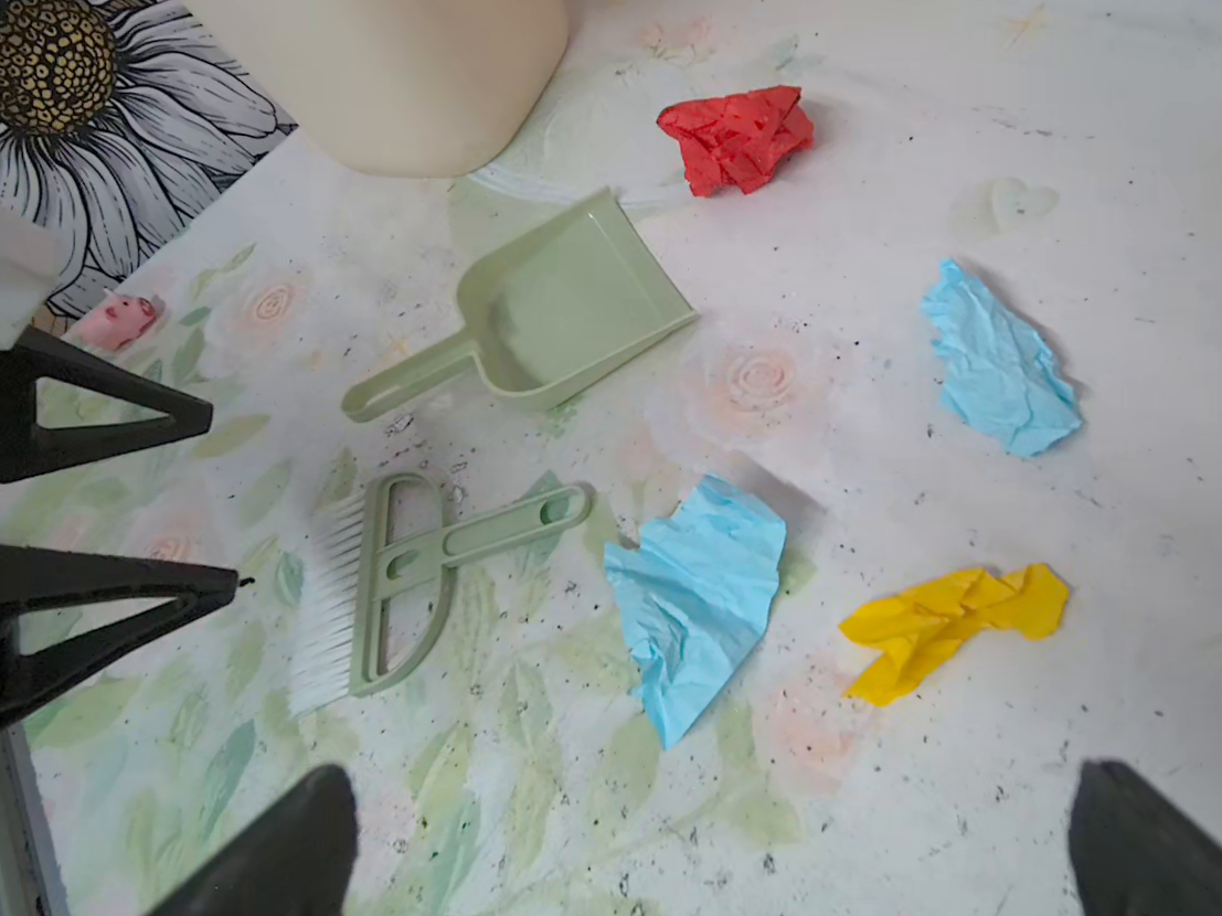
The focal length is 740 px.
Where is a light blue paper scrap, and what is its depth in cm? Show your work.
Position in the image: (695, 584)
Opposite edges: (613, 545), (748, 652)
Span in the image = √((748 − 613)² + (652 − 545)²) = 172 px
Physical span ≈ 7.7 cm
Depth = focal length × physical span / span in the image = 740 × 7.7 / 172 = 33.1 cm
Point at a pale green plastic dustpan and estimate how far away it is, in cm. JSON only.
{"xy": [571, 299], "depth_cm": 44.1}
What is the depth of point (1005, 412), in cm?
31.6
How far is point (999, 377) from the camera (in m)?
0.315
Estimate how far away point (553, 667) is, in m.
0.328
